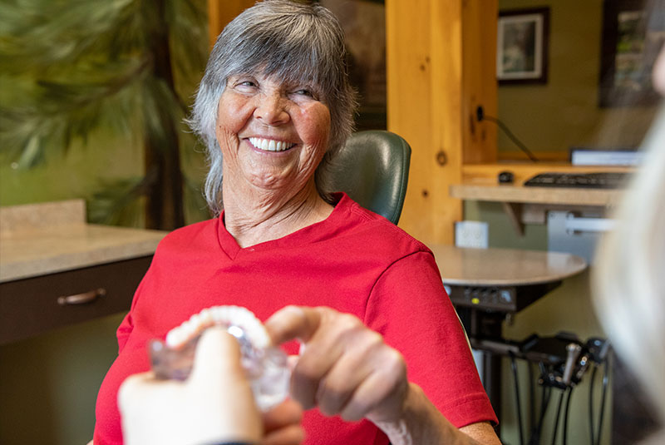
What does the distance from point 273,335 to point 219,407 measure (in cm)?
11

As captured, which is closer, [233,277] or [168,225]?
[233,277]

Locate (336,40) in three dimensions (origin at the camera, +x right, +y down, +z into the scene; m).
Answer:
(0.01, -0.32, 1.18)

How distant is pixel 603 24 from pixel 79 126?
3775 millimetres

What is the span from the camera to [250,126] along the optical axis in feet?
3.91

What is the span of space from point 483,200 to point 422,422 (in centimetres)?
185

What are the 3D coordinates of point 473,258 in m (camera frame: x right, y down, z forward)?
(0.44, 0.11, 2.07)

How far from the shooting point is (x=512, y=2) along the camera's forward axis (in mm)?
4848

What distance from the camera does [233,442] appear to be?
15.9 inches

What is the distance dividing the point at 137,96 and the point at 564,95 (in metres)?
3.43

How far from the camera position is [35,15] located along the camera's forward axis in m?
2.27

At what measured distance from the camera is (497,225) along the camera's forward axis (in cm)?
243

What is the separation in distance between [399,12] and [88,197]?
4.43ft

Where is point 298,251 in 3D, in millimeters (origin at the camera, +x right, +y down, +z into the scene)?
(-56, 47, 1084)

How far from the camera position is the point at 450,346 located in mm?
907

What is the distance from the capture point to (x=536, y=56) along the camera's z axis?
16.1 ft

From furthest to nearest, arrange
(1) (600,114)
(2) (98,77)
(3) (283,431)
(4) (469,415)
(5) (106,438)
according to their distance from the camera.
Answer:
(1) (600,114) → (2) (98,77) → (5) (106,438) → (4) (469,415) → (3) (283,431)

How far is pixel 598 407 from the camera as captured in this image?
2270 mm

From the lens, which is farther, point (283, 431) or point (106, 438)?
point (106, 438)

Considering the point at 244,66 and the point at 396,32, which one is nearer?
the point at 244,66

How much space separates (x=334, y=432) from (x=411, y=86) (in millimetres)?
1748

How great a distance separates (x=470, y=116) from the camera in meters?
2.47

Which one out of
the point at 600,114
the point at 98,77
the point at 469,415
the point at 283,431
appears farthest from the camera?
the point at 600,114
